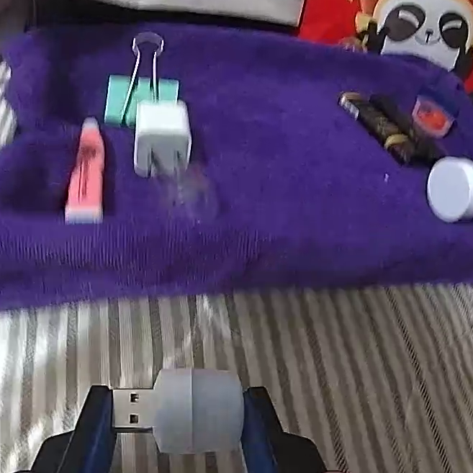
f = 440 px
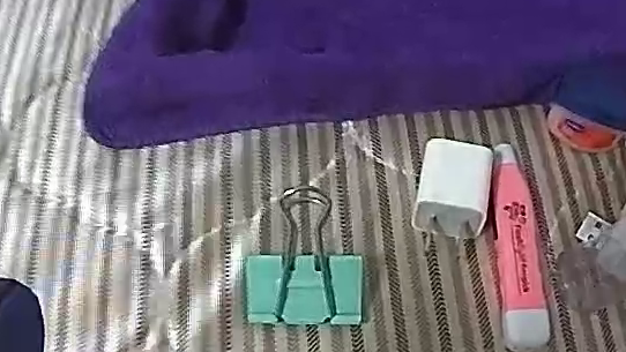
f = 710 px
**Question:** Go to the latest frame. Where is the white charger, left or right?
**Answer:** Right.

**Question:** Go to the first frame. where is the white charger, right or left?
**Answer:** Left.

